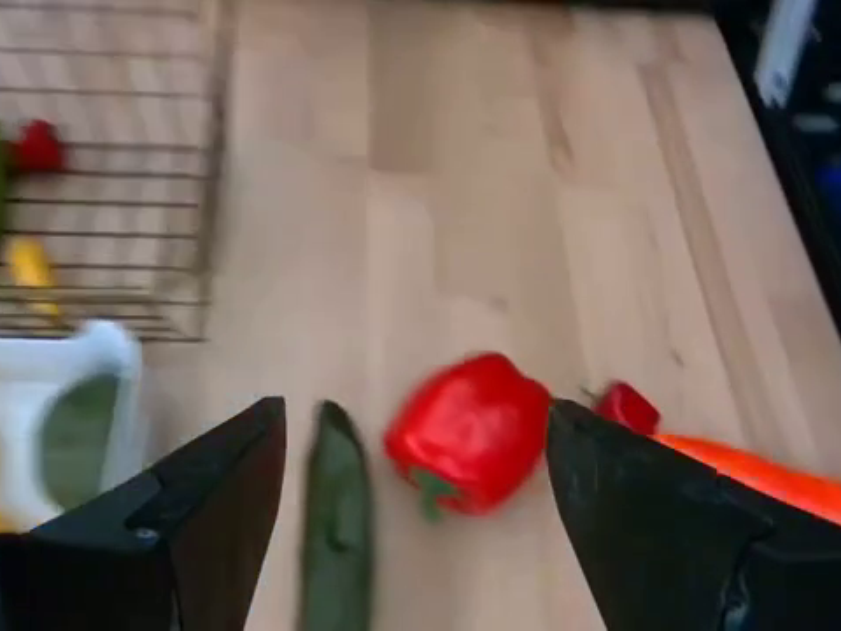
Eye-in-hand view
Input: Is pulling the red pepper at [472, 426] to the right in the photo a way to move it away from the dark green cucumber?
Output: yes
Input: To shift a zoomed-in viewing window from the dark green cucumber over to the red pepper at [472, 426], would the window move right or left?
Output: right
